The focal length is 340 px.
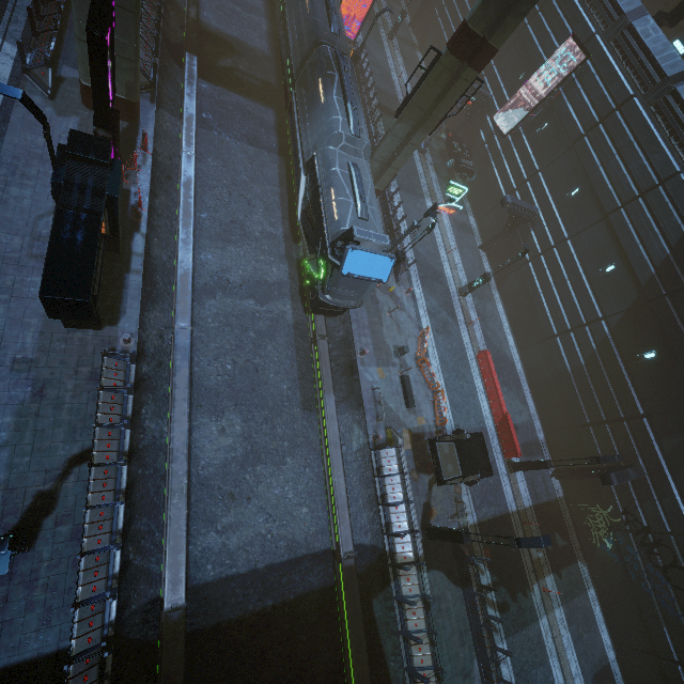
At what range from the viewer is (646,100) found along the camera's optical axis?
800 inches

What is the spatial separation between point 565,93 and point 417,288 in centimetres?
1755

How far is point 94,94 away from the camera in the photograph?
1161 cm

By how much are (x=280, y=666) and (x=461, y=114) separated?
41121 millimetres

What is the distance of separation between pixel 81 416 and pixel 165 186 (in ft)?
38.3

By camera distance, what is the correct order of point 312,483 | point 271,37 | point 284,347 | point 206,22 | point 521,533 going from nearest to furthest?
1. point 312,483
2. point 284,347
3. point 521,533
4. point 206,22
5. point 271,37

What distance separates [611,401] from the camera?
67.2 ft

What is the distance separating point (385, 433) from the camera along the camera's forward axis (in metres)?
17.3

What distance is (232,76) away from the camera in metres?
22.9

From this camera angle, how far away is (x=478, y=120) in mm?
30531

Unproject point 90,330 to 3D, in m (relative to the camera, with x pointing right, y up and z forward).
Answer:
(-9.22, 0.41, 12.53)

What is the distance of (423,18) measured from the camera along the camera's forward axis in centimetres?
3794

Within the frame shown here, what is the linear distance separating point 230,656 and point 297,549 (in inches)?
153

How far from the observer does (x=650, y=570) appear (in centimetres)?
1848

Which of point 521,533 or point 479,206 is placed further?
point 479,206

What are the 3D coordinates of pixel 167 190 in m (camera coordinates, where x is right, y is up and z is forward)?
(-8.75, 7.57, 17.12)

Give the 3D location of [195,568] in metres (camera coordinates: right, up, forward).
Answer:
(-5.34, -8.21, 12.42)

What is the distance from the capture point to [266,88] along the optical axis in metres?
24.2

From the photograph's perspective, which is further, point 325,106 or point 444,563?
point 325,106

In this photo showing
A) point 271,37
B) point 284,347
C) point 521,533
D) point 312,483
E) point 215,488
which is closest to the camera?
point 215,488

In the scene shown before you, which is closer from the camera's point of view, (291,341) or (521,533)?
(291,341)

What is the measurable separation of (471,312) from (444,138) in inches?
666

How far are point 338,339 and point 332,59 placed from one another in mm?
16149
